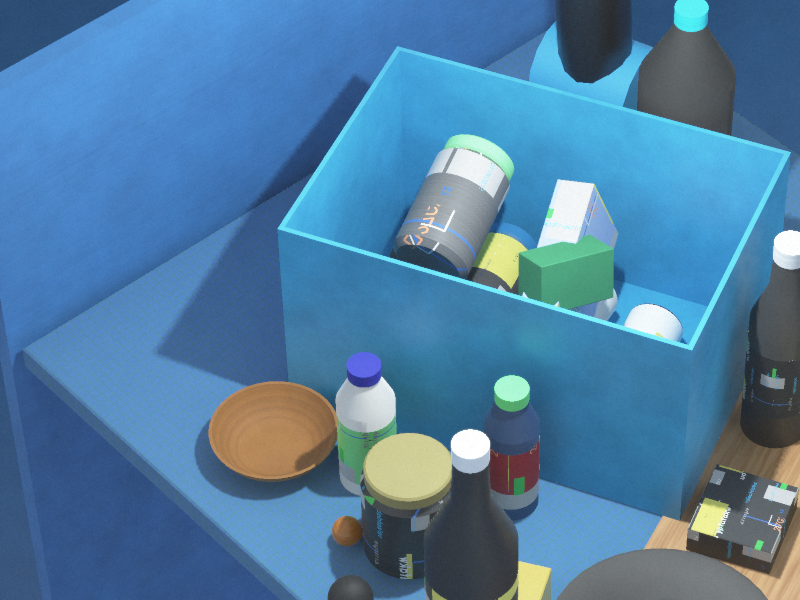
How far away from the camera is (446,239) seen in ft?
8.573

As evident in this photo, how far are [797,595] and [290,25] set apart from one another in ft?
2.381

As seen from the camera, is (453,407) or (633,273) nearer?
(453,407)

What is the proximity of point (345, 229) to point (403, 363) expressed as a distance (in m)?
0.167

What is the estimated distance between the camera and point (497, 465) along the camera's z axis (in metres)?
2.555

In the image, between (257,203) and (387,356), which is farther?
(257,203)

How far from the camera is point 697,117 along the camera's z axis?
2643 mm

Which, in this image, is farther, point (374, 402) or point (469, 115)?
point (469, 115)

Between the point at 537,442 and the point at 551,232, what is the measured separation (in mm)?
194

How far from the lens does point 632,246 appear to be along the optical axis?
2760 millimetres

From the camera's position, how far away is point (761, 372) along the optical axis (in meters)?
2.590

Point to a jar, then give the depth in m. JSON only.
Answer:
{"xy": [402, 500], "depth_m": 2.483}

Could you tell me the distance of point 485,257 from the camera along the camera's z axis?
2.734 m

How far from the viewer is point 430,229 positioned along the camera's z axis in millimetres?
2616

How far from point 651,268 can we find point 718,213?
0.369 ft

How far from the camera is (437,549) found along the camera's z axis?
7.638 feet

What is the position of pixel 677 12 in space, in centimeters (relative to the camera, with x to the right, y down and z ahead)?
(24.5, -25.4, 260.2)

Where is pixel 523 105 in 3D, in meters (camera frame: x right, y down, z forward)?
(0.113, -0.178, 2.692)
